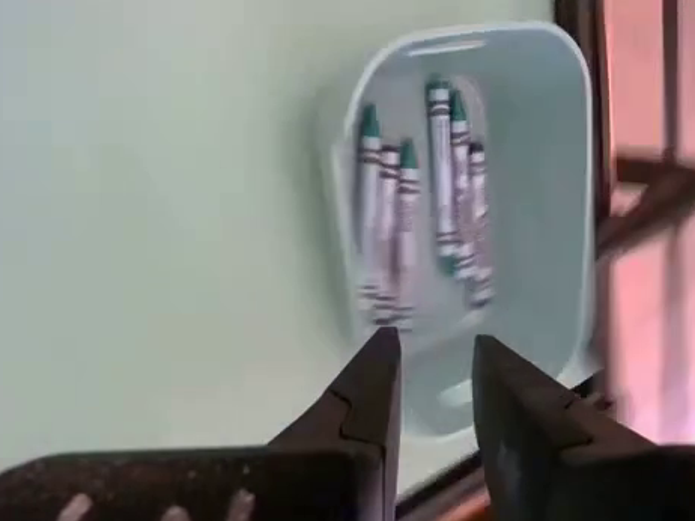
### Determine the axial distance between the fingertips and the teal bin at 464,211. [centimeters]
Around 14.7 centimeters

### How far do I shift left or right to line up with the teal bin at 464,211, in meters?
0.023 meters to the right

